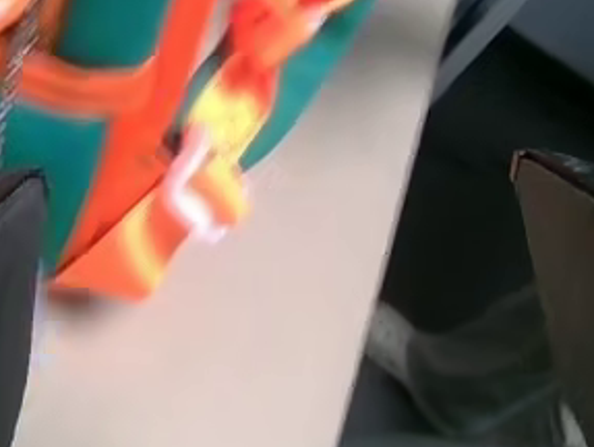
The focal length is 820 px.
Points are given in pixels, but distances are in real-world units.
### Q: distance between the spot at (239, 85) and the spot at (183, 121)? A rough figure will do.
1 inch.

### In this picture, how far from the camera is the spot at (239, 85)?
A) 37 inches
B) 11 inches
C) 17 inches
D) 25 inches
B

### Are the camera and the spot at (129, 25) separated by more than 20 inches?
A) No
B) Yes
A

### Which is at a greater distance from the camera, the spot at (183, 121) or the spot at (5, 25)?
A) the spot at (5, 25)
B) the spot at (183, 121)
B

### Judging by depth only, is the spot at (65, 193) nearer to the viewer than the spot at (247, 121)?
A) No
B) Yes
B

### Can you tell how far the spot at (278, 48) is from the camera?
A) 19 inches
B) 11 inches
B

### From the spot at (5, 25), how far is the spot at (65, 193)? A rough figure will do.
2 inches.

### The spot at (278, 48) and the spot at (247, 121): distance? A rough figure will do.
1 inch.

